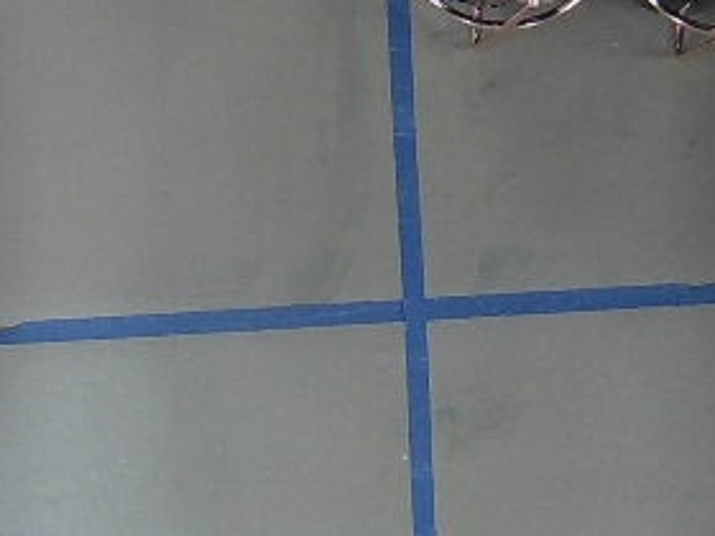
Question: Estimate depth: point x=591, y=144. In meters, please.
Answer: About 0.528 meters

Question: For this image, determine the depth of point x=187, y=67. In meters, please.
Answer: About 0.515 meters

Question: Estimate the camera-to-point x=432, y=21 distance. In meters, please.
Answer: About 0.521 meters

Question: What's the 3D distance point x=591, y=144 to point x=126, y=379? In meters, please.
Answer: About 0.228 meters

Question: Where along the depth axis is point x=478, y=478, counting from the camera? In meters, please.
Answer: About 0.530 meters

